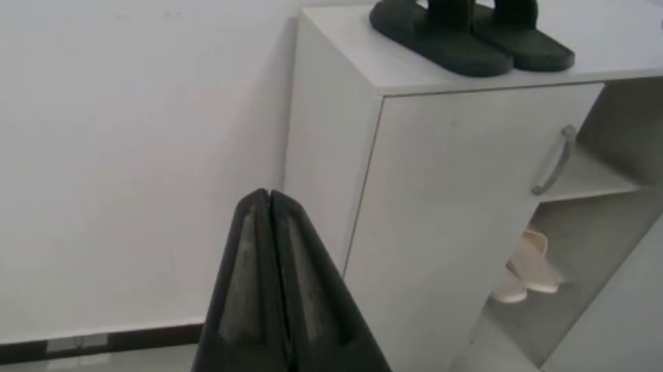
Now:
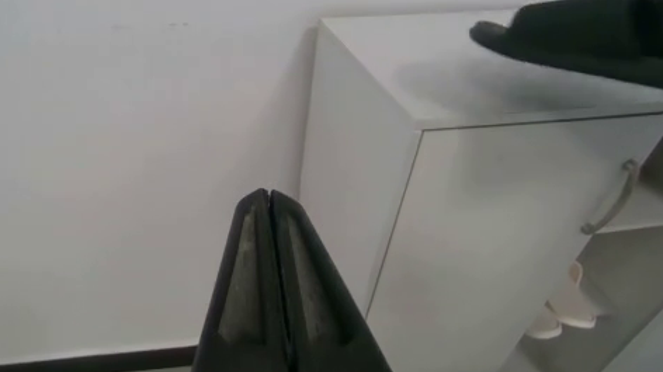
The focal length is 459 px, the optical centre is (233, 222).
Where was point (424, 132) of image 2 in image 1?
[386, 98]
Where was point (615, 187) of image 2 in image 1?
[556, 152]
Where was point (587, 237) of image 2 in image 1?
[538, 199]
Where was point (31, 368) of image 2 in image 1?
[34, 347]
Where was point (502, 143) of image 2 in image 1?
[455, 110]
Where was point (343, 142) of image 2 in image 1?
[321, 118]
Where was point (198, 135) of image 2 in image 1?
[192, 118]
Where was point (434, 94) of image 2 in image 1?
[396, 69]
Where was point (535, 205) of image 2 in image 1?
[489, 168]
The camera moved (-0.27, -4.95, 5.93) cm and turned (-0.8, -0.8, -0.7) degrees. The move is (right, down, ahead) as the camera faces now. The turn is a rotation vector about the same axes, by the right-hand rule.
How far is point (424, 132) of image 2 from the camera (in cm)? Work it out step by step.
Same point in image 1: (386, 98)
Lens distortion: small
Corrected for the turn = (386, 98) rotated by (0.8, 0.8, 0.7) degrees = (395, 92)
Shift in y = 92 - 132 = -40 px
Pixels from centre = 92 - 222 = -130 px
Depth = (focal length * move down - pixels from centre * move ahead) / shift = (459 * (-4.95) - (-130) * 5.93) / (-40) = (-2272.05 - (-770.9)) / (-40) = -1501.15 / (-40) = 37.5 cm
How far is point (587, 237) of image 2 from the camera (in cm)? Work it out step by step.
Same point in image 1: (538, 199)
Lens distortion: small
Corrected for the turn = (538, 199) rotated by (0.8, 0.8, 0.7) degrees = (548, 196)
Shift in y = 196 - 237 = -41 px
Pixels from centre = 196 - 222 = -26 px
Depth = (focal length * move down - pixels from centre * move ahead) / shift = (459 * (-4.95) - (-26) * 5.93) / (-41) = (-2272.05 - (-154.18)) / (-41) = -2117.87 / (-41) = 51.7 cm
